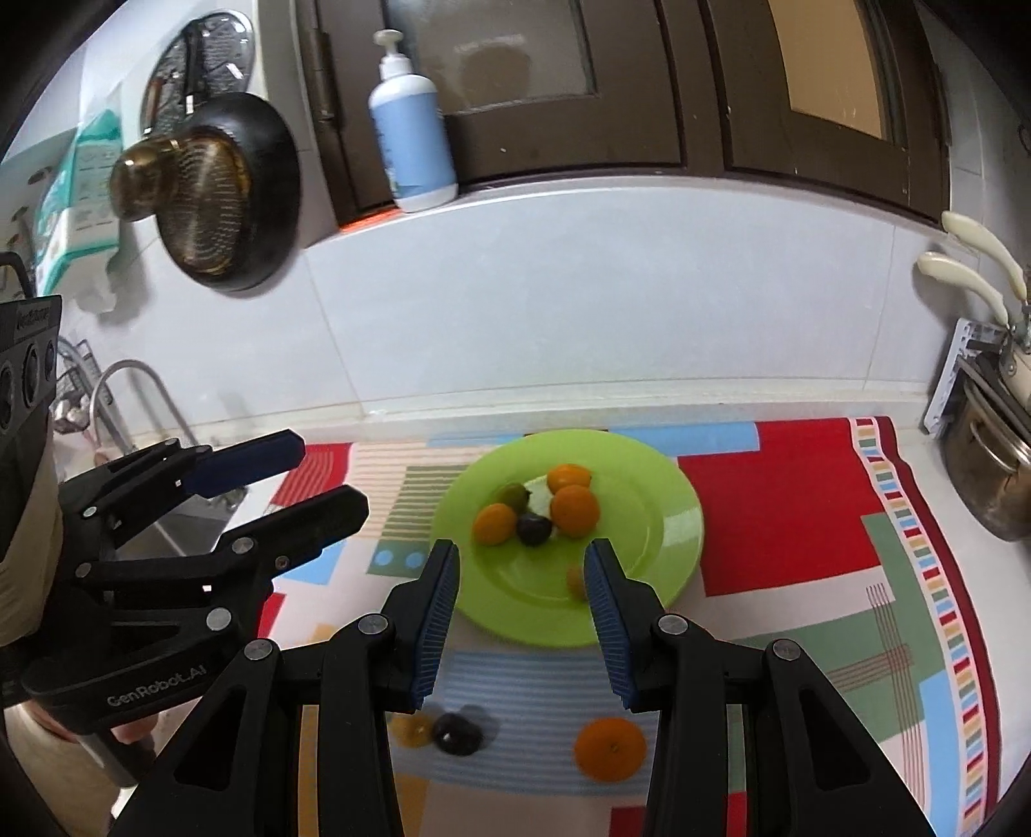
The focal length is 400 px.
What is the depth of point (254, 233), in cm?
26.2
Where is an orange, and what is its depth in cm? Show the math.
Pixel: (574, 507)
Edge pixels: (575, 485), (575, 537)
Apparent size = 537 - 485 = 52 px
Physical size ≈ 4.0 cm
Distance = focal length * physical size / apparent size = 400 * 4.0 / 52 = 30.8 cm
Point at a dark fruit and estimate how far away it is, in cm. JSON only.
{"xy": [456, 733], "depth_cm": 18.4}
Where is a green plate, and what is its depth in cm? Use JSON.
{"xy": [513, 591], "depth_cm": 27.7}
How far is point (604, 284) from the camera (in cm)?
31.3
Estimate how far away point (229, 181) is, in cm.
21.9
